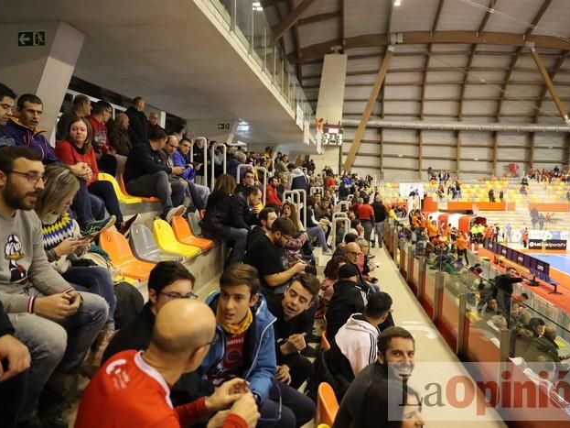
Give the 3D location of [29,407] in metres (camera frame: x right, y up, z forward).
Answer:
(-0.99, -0.75, 1.72)

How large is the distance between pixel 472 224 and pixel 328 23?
1159 cm

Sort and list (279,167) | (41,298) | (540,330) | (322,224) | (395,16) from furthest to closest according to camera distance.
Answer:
(395,16), (279,167), (322,224), (540,330), (41,298)

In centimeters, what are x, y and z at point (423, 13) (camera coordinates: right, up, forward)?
(675, 978, 2112)

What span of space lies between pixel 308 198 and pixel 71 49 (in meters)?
4.73

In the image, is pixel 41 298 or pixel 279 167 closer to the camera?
pixel 41 298

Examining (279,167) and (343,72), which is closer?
(279,167)

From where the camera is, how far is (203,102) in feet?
31.0

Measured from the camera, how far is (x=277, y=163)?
11843 mm

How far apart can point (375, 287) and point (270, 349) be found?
3.06 m

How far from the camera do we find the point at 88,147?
359 centimetres

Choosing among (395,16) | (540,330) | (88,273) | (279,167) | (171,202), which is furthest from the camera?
(395,16)

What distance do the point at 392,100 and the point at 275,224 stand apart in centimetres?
2790

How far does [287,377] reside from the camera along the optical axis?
2.49m

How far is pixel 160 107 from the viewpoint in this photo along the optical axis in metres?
10.1

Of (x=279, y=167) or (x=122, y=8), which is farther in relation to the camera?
(x=279, y=167)

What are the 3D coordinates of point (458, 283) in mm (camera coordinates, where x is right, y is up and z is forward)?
(2157, -862, 5355)

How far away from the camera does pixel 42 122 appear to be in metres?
4.62

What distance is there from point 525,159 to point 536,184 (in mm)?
6978

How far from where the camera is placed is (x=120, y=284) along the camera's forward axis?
2.56m

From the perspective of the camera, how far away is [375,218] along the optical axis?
38.8 feet

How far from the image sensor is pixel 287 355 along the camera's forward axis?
2662 mm

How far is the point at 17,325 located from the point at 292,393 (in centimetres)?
137
